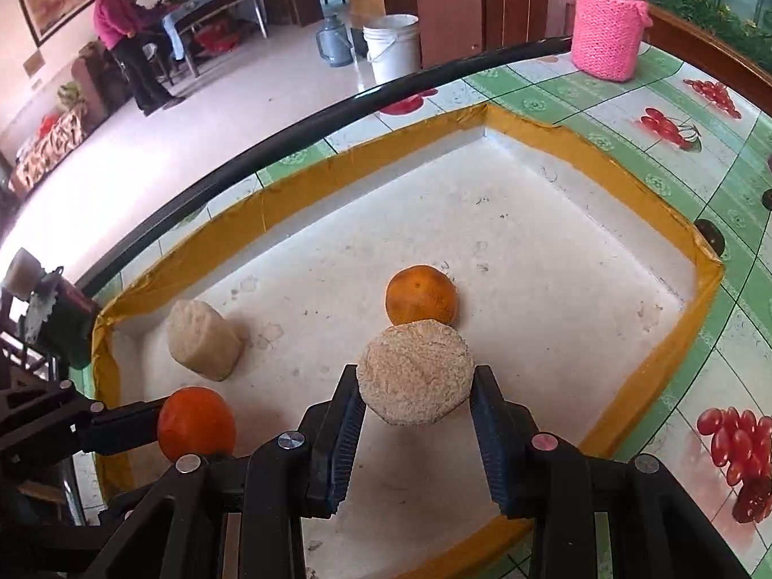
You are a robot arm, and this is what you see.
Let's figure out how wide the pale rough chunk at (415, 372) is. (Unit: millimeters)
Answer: ~36 mm
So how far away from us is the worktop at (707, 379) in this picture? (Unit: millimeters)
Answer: ~134 mm
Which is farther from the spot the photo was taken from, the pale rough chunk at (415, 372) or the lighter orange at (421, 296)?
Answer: the lighter orange
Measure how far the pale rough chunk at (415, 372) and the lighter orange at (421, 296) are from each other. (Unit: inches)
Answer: ~1.9 in
